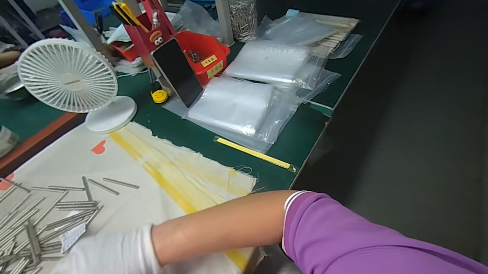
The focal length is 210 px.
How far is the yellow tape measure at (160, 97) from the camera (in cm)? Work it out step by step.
Opposite edges: (151, 95), (168, 95)
True size ≈ 5.0 cm
Size in the image = 168 - 151 = 17 px
Depth = focal length · true size / size in the image = 210 · 5.0 / 17 = 61.8 cm
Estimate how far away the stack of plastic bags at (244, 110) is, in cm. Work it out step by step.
Opposite edges: (202, 93), (289, 120)
True size ≈ 22.7 cm
Size in the image = √((289 - 202)² + (120 - 93)²) = 91 px
Depth = focal length · true size / size in the image = 210 · 22.7 / 91 = 52.4 cm
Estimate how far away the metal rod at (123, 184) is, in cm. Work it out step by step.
Opposite edges: (102, 178), (139, 187)
True size ≈ 8.2 cm
Size in the image = √((139 - 102)² + (187 - 178)²) = 38 px
Depth = focal length · true size / size in the image = 210 · 8.2 / 38 = 45.3 cm
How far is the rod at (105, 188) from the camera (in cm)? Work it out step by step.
Opposite edges: (87, 179), (119, 194)
True size ≈ 7.6 cm
Size in the image = √((119 - 87)² + (194 - 179)²) = 35 px
Depth = focal length · true size / size in the image = 210 · 7.6 / 35 = 45.6 cm
